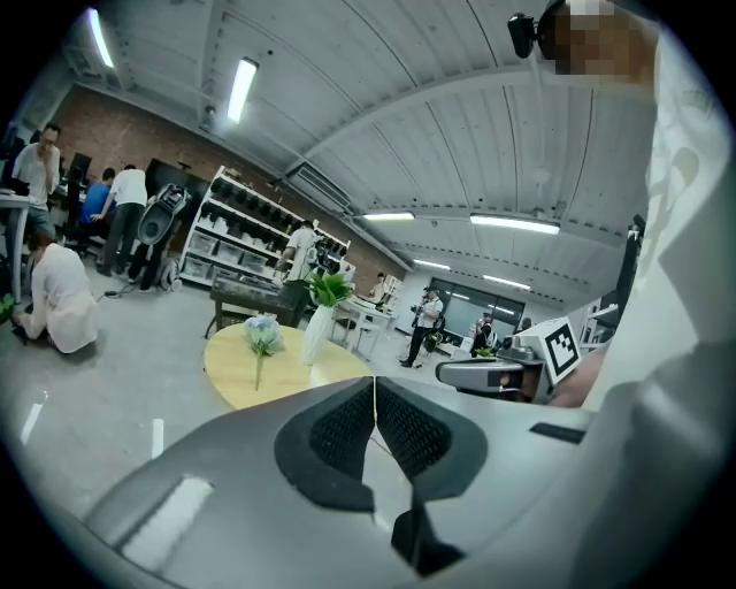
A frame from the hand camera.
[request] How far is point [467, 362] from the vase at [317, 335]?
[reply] Roughly 436 millimetres.
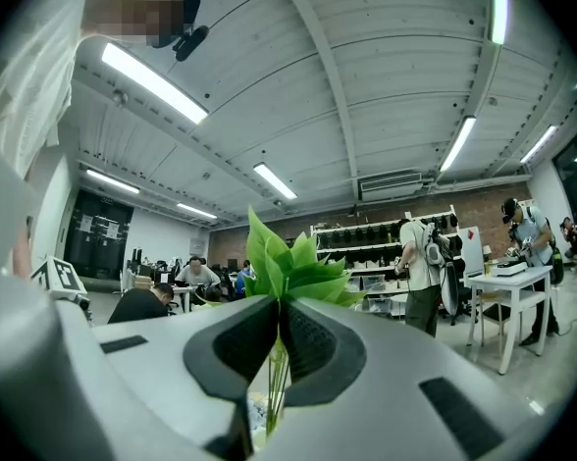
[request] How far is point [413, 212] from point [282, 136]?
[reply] Roughly 3175 millimetres.
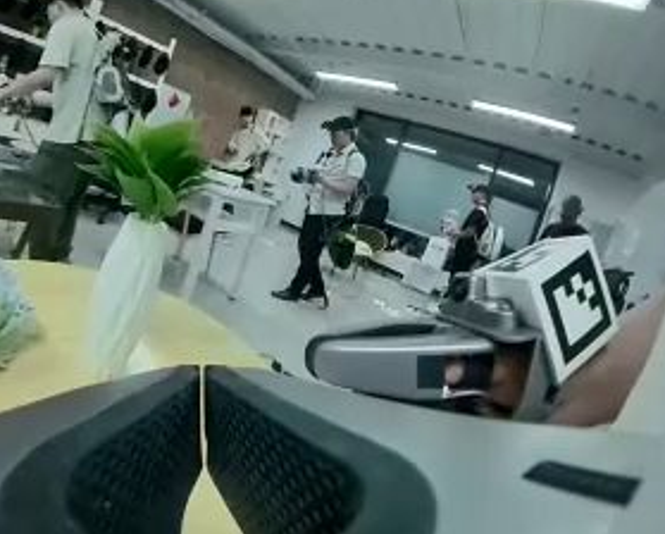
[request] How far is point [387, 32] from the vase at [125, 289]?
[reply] Roughly 4268 millimetres.
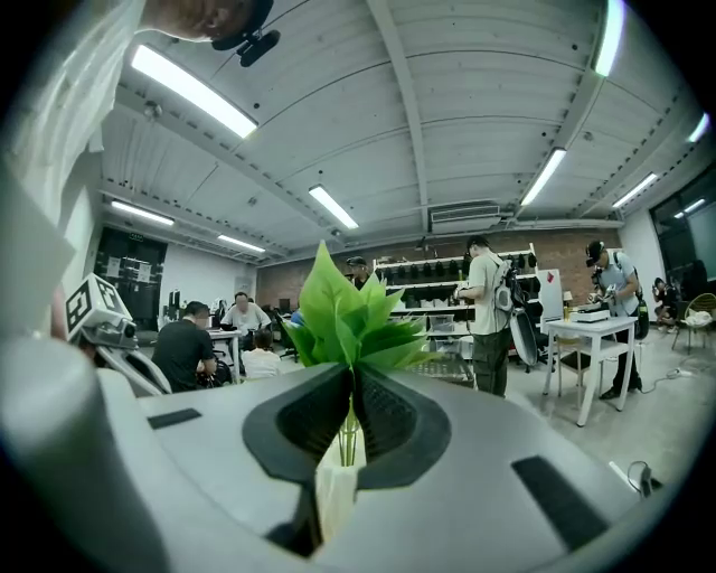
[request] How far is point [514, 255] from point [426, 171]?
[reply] Roughly 2023 millimetres.
